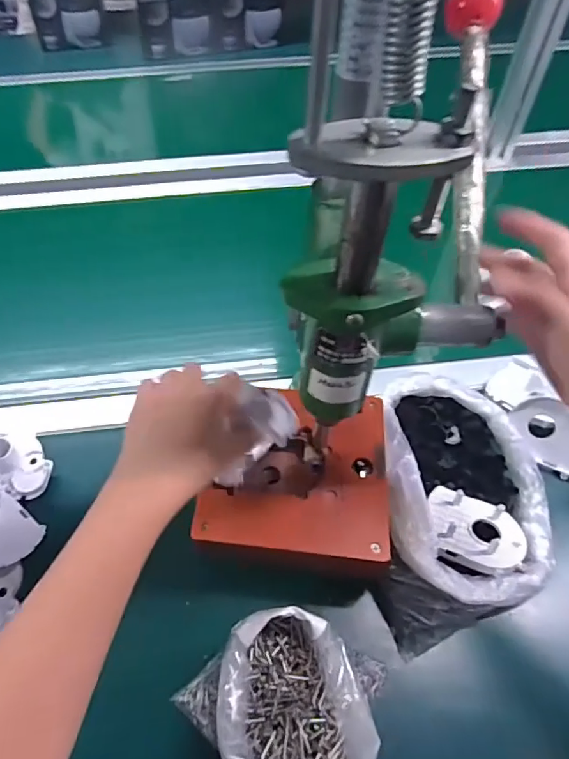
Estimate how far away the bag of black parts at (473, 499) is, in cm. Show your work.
Opposite edges: (426, 373), (408, 661)
Actual size ~ 25.6 cm
Size in pixels = sqrt((426 - 408)**2 + (661 - 373)**2) = 289 px
Focal length ~ 490 px
Depth = focal length * actual size / size in pixels = 490 * 25.6 / 289 = 43.4 cm
